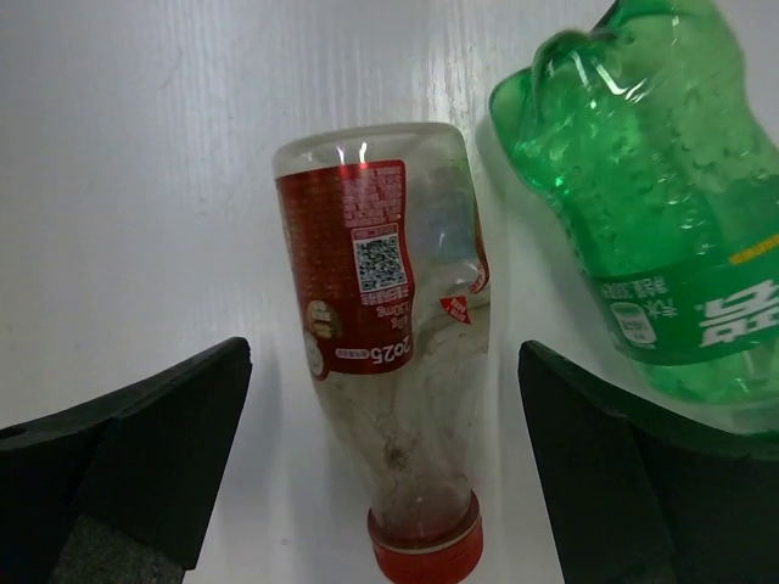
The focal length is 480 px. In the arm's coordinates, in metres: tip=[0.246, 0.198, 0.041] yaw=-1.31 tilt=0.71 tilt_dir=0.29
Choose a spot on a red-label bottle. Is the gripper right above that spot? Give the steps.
Red-label bottle: at (390, 318)
Spot straight below the gripper: (381, 349)
Error right in the picture ≈ 0.004 m
Error up in the picture ≈ 0.015 m
Picture right, in the arm's axes = (cos(yaw), sin(yaw)) = (cos(-1.31), sin(-1.31)) = (0.258, -0.966)
Picture up, in the arm's axes = (-sin(yaw), cos(yaw)) = (0.966, 0.258)
Move = error right × picture right + error up × picture up = 0.004 × (0.258, -0.966) + 0.015 × (0.966, 0.258) = (0.016, 0.000) m
Target = tip + move = (0.246, 0.198) + (0.016, 0.000) = (0.262, 0.198) m
Length of the move = √(0.016² + 0.000²) = 0.016 m
Lined up (within 0.02 m)? 0.016 < 0.02, so yes
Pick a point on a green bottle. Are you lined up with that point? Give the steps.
Green bottle: at (665, 208)
Spot straight below the gripper: (381, 349)
Error right in the picture ≈ 0.071 m
Error up in the picture ≈ 0.043 m
Picture right, in the arm's axes = (cos(yaw), sin(yaw)) = (cos(-1.31), sin(-1.31)) = (0.258, -0.966)
Picture up, in the arm's axes = (-sin(yaw), cos(yaw)) = (0.966, 0.258)
Move = error right × picture right + error up × picture up = 0.071 × (0.258, -0.966) + 0.043 × (0.966, 0.258) = (0.060, -0.057) m
Target = tip + move = (0.246, 0.198) + (0.060, -0.057) = (0.306, 0.141) m
Length of the move = √(0.060² + (-0.057)²) = 0.083 m
Lined up (within 0.02 m)? 0.083 ≥ 0.02, so no
